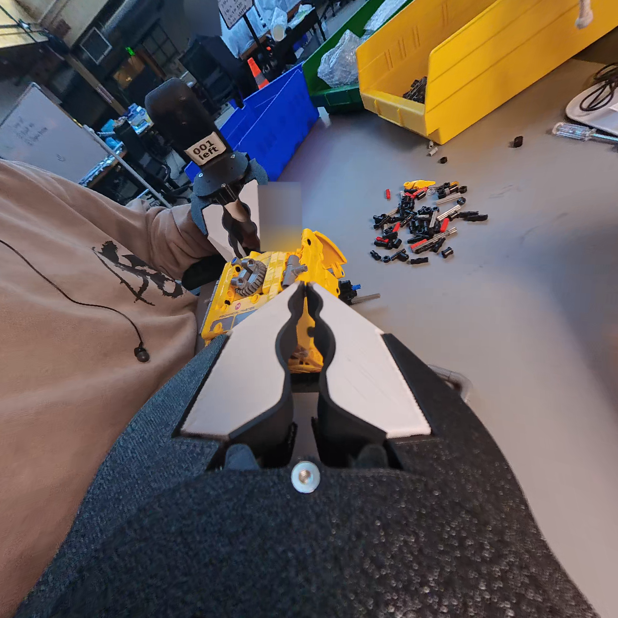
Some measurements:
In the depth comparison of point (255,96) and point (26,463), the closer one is point (26,463).
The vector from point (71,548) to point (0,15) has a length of 7.932 m.
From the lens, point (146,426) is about 0.064 m away.
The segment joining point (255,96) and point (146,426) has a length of 0.831 m.
